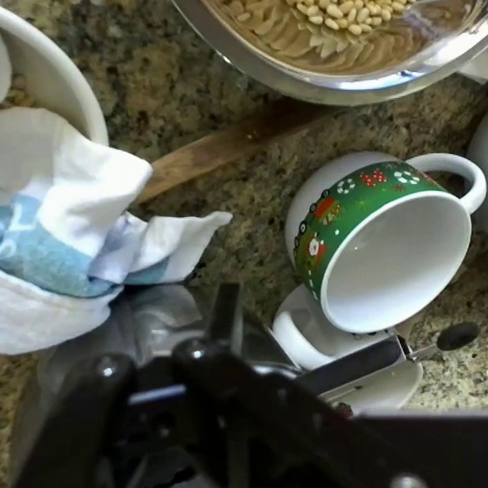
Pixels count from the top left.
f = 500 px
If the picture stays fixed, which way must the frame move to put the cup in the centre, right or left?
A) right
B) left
A
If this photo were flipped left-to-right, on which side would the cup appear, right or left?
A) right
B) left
B
